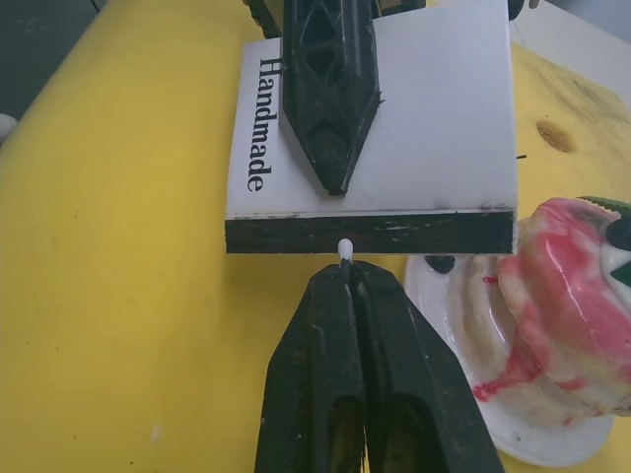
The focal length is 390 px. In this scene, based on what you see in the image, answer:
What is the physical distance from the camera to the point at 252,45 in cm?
13.3

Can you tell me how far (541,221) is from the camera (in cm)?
15.7

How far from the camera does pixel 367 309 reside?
0.074m

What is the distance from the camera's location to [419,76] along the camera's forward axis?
0.107 metres

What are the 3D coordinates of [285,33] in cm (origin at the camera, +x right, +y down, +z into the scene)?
(-0.9, -6.1, 11.7)

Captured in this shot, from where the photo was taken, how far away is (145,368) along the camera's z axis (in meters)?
0.129

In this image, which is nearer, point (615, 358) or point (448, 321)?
point (615, 358)

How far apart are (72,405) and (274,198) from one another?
0.087 metres

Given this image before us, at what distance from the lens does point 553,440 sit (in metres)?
0.158

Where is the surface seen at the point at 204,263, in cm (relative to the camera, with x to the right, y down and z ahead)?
(-4.3, 1.1, 15.4)

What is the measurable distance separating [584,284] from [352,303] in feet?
0.333

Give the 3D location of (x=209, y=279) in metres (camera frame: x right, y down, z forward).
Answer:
(-0.041, 0.017, 0.152)

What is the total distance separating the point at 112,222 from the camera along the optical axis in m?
0.150

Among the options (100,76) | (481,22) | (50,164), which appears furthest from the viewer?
(100,76)

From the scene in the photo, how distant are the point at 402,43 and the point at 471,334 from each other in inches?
4.62

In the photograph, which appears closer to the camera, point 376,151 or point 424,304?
point 376,151

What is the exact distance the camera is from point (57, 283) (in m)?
0.132

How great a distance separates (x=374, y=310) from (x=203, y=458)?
89 mm

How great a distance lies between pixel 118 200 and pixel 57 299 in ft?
0.145

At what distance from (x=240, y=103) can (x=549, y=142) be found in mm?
306

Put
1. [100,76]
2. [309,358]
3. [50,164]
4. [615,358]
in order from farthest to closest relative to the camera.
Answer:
[100,76], [50,164], [615,358], [309,358]

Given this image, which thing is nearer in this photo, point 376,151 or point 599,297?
point 376,151

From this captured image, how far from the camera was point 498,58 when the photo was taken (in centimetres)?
10.2
